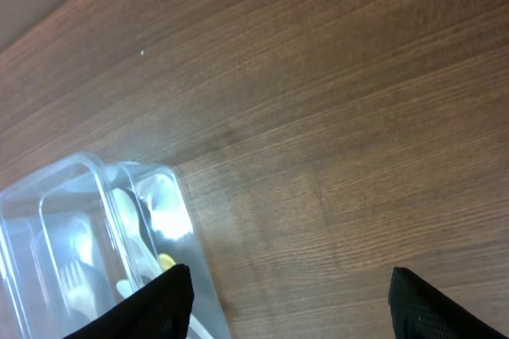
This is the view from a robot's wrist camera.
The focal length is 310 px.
Input: What's the left-right separation from the fingertips to the white fork? [inches] Leave out the unit. Positive means right.
Output: -10.2
Input: Self-check: in my camera frame, up or down to aim at the white fork?
Output: down
Input: Distance from the jaw tips to the white fork along the approach axis? [inches] Leave out the unit.
Output: 7.8
